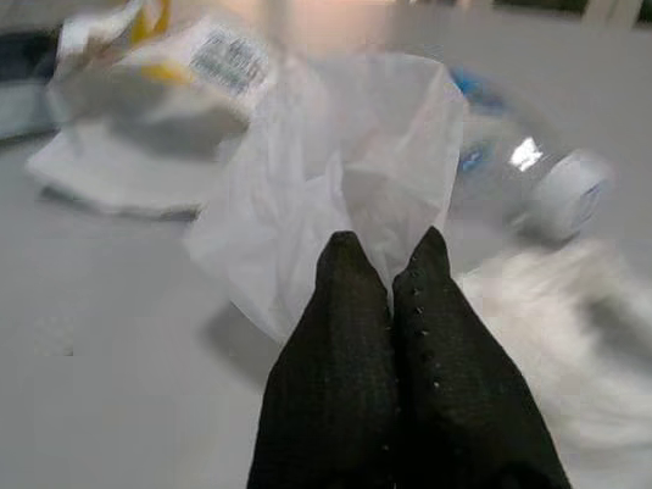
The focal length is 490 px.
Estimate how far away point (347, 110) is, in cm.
13.4
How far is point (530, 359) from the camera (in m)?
0.145
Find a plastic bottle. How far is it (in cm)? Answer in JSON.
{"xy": [545, 194], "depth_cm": 20.2}
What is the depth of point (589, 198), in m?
0.205
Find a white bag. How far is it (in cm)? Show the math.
Position in the image: (350, 146)
Edge pixels: (263, 329), (406, 54)
Apparent span = √((406 - 263)² + (329 - 54)²) = 310 px
Real span ≈ 8.6 cm
Depth = focal length · real span / apparent span = 490 · 8.6 / 310 = 13.6 cm
